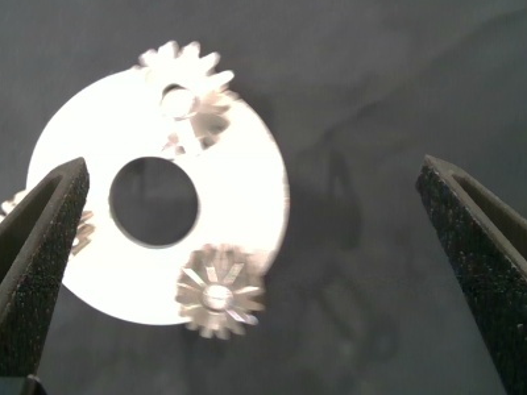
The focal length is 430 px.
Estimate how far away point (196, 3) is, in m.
0.220
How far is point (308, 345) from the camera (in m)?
0.246
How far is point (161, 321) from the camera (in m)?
0.242
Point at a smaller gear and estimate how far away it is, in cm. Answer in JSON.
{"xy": [221, 289], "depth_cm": 21.8}
